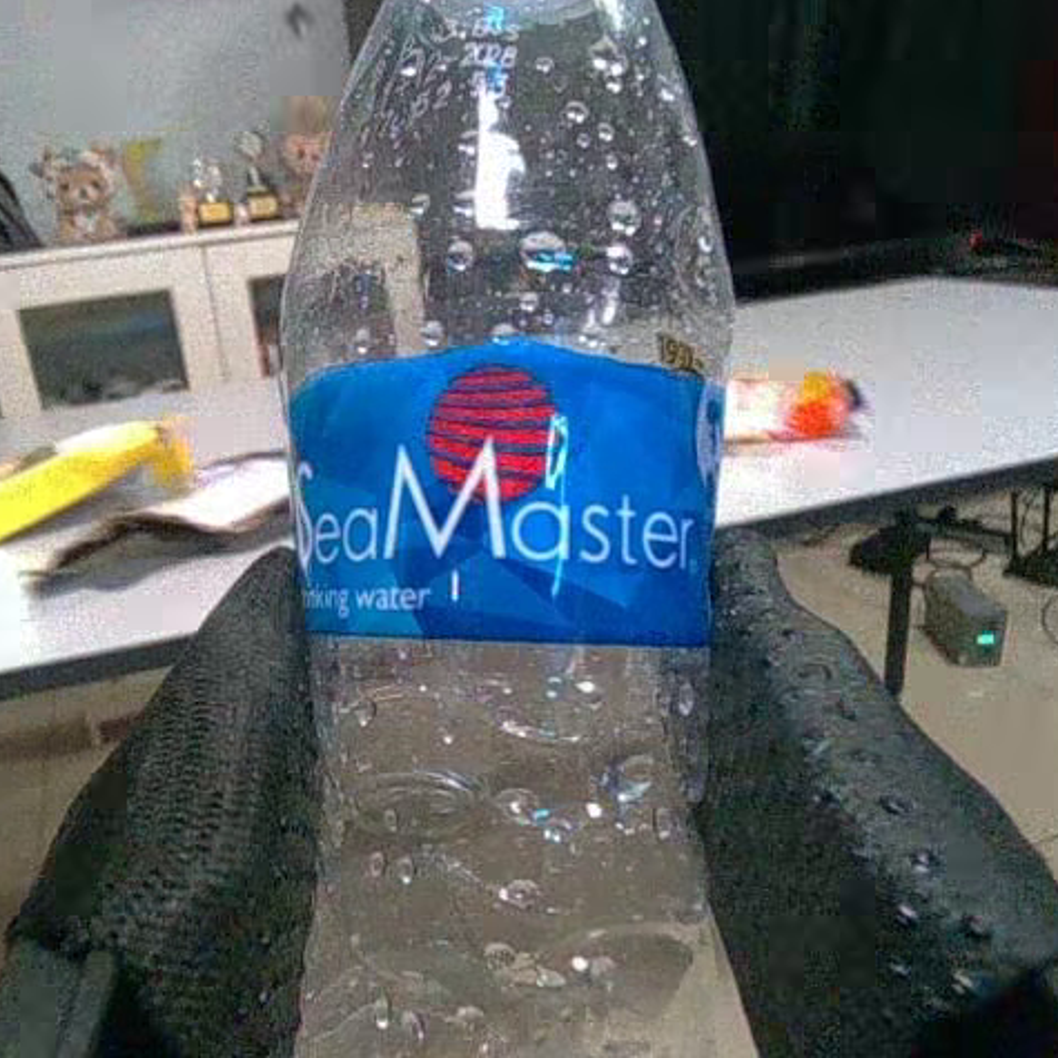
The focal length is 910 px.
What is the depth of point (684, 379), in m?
0.08
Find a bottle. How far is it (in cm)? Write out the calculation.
Location: (508, 295)
Endpoints: (297, 523), (711, 523)
Apparent size = 711 - 297 = 414 px
Real size: about 4.0 cm
Depth = focal length * real size / apparent size = 910 * 4.0 / 414 = 8.8 cm
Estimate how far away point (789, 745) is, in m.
0.07
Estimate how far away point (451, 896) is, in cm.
8.5
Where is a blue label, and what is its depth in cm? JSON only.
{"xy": [508, 491], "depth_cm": 7.7}
